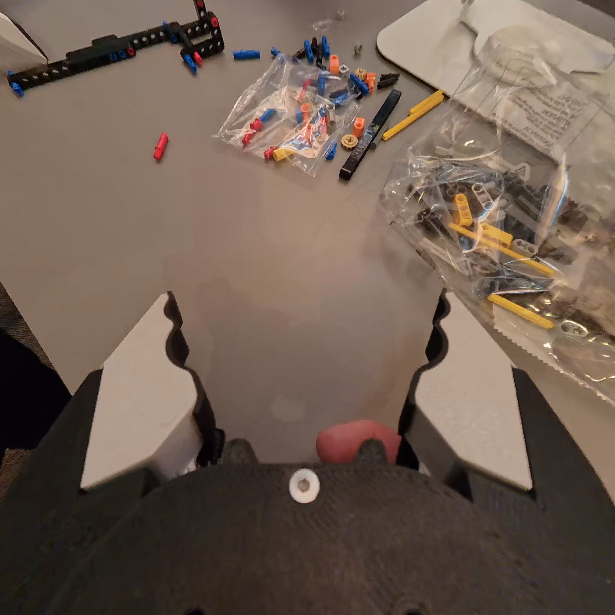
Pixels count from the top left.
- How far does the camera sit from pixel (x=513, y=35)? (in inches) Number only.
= 9.2
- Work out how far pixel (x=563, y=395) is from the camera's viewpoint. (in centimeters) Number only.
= 14.6
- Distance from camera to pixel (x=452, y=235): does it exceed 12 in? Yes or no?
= No.
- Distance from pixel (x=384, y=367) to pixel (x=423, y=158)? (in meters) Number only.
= 0.164
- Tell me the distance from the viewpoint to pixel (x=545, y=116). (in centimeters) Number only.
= 18.7
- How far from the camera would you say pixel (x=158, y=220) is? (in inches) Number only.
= 7.1
